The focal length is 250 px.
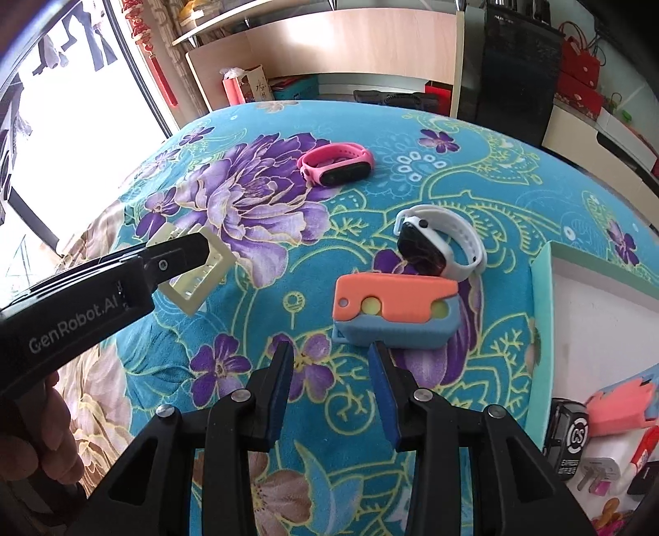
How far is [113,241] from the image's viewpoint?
22.4 cm

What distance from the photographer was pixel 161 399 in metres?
0.13

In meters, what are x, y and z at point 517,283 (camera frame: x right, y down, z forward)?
(0.130, -0.001, 0.138)

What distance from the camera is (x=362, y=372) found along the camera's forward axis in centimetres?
13.1

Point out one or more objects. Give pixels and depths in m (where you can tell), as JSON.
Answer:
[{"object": "white smartwatch", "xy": [445, 248], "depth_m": 0.127}, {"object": "clip", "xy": [198, 276], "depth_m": 0.140}, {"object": "white plug", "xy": [593, 474]}, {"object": "pink fitness band", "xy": [336, 165]}]

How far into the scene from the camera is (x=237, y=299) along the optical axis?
0.16 metres

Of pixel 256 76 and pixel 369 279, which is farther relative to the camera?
pixel 256 76

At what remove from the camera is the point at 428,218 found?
0.16 meters

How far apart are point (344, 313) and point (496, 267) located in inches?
4.41

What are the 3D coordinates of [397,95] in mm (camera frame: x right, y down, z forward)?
(244, -667, 687)

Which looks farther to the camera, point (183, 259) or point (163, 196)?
point (163, 196)

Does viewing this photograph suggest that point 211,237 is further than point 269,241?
No

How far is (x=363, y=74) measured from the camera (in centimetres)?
110.1

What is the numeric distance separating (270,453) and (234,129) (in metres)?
0.38

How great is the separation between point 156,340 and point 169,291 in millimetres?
56

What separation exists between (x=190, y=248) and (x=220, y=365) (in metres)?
0.07

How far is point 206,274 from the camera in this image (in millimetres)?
143

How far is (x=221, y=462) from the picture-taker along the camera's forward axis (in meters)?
0.05
